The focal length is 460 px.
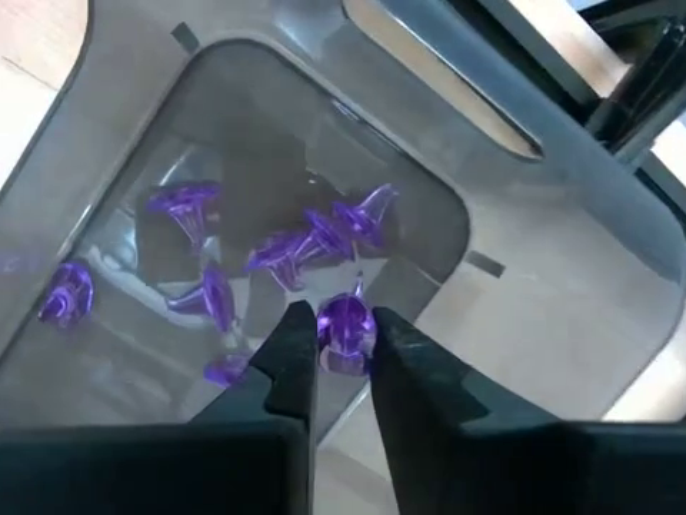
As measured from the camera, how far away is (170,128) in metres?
0.151

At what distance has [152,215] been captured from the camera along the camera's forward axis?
15.6 centimetres

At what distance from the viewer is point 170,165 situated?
154mm

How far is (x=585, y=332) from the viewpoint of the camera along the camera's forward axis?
0.627 feet

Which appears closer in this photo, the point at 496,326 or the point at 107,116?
the point at 107,116

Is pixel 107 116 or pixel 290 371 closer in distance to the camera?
pixel 290 371

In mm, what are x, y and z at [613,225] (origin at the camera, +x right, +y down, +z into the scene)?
(101, -12, 180)

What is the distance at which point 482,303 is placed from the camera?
180 mm

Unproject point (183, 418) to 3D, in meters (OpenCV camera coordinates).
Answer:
(-0.061, 0.061, 0.173)

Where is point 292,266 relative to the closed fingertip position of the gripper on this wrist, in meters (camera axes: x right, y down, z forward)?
(-0.022, -0.014, 0.055)

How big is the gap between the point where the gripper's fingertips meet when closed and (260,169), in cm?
7.5

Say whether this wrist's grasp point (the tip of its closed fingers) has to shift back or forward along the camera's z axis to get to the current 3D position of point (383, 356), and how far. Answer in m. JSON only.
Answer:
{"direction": "back", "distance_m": 0.021}

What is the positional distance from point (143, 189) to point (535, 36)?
0.447ft

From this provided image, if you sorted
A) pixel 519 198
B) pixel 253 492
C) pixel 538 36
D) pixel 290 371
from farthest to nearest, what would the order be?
pixel 519 198 > pixel 538 36 > pixel 290 371 > pixel 253 492

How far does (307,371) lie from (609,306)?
16.1 cm

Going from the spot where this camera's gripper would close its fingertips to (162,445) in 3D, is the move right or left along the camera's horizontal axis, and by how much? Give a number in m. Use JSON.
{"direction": "left", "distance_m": 0.017}

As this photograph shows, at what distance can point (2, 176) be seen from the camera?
0.147 metres

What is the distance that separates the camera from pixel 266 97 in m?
0.154

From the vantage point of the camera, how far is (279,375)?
0.071 metres

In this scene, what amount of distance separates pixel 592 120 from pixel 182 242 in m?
0.142

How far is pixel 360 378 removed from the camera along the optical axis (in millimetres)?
181

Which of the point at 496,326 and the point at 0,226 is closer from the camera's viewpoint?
the point at 0,226

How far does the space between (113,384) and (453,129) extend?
0.154m

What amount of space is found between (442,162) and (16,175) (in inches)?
5.77

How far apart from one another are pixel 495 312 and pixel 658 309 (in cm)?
7.2

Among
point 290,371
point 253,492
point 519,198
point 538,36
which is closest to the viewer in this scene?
point 253,492

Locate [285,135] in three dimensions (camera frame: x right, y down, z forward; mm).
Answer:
(-20, -42, 157)
